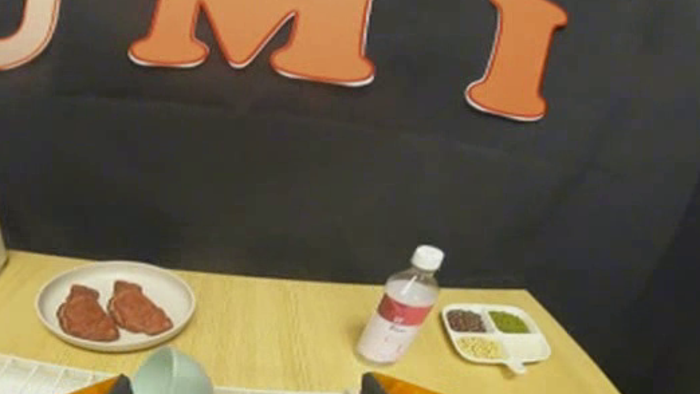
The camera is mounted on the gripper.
Query: Tell me the distance from the viewpoint to the wooden table at x=276, y=331. Report lengths in m. Answer in JSON.
Result: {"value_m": 0.557}
Query: closer to camera: the small bottle at x=398, y=308 or the point at x=590, y=190? Answer in JSON.
Result: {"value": "small bottle at x=398, y=308"}
Query: Identify whichever of the point at x=424, y=188 and the point at x=318, y=345 lies farther from the camera. Answer in JSON.
Result: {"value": "point at x=424, y=188"}
Query: Depth to the point at x=347, y=211, please. Report lengths in m. Answer in JSON.
Result: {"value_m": 0.655}
Query: Need depth of the point at x=352, y=308 from the camera. Report lengths in m. Answer in JSON.
Result: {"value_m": 0.655}
